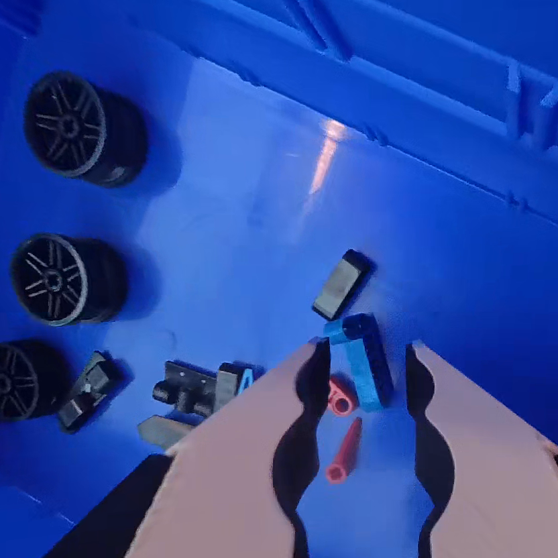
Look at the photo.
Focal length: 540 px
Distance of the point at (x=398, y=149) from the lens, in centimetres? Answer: Approximately 17.3 centimetres.
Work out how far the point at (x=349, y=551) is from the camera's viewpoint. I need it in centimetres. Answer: The camera is 17.5 centimetres from the point at (x=349, y=551).
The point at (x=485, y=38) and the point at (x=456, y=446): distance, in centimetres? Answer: They're about 6.6 centimetres apart.
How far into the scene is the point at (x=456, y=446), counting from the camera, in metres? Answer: Close to 0.089 metres.
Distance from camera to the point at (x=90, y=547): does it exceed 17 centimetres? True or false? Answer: false
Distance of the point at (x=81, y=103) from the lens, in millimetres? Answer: It's roughly 199 millimetres from the lens.
